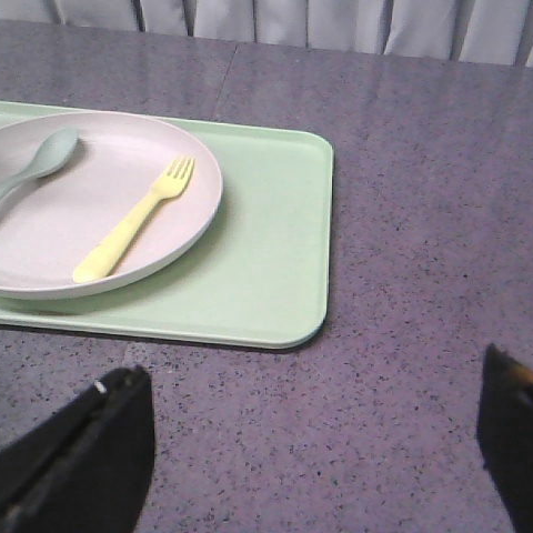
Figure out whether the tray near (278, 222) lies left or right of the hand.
Left.
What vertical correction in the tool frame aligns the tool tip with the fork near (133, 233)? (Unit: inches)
Down by 2.4 in.
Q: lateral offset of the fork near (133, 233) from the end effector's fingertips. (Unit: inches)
Left by 5.3 in.
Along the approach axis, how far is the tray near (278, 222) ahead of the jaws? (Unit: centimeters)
Approximately 33.1 cm.
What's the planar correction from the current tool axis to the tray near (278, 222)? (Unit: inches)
Left by 1.0 in, down by 2.5 in.
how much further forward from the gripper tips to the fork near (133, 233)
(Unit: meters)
Approximately 0.299 m.
